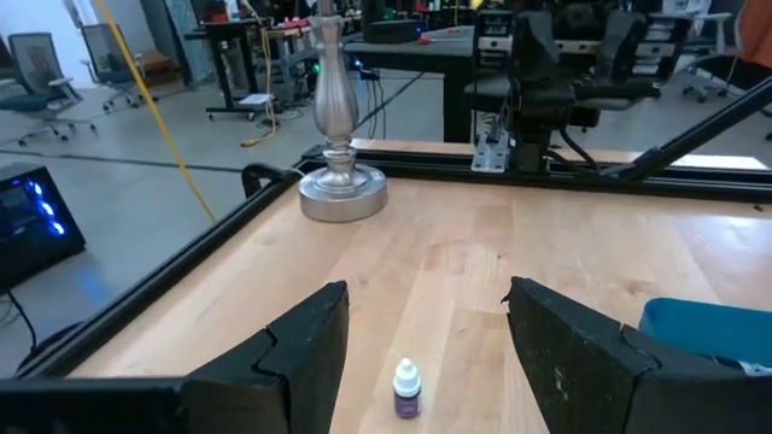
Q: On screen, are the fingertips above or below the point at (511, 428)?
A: above
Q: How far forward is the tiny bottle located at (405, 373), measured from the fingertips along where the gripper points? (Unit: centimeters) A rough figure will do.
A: 12 cm
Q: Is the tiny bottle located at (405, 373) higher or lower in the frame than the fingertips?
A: lower
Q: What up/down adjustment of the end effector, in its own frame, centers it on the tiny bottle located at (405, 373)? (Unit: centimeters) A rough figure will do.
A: 13 cm down
